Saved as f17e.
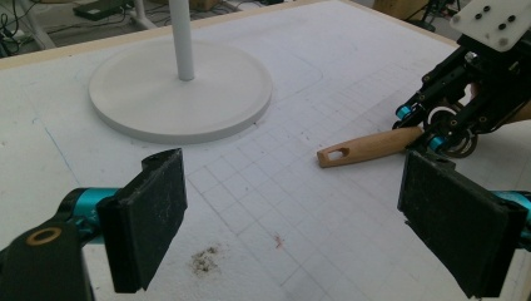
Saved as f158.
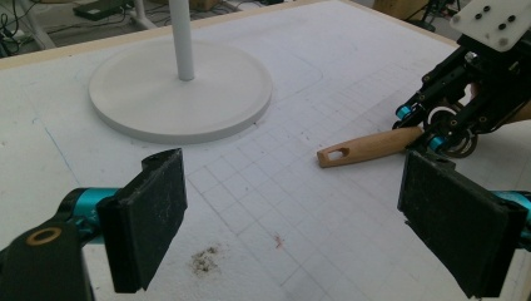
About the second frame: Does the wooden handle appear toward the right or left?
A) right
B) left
A

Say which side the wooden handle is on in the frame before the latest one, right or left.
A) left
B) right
B

